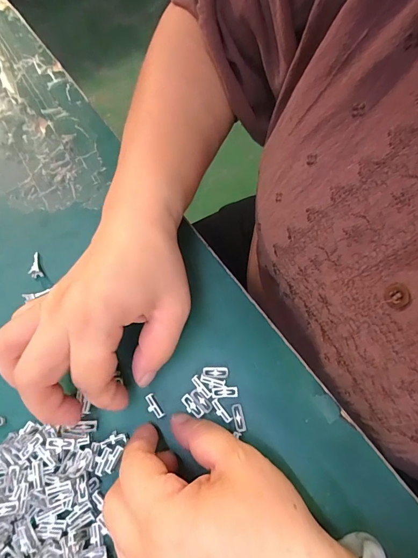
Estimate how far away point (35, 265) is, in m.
0.26
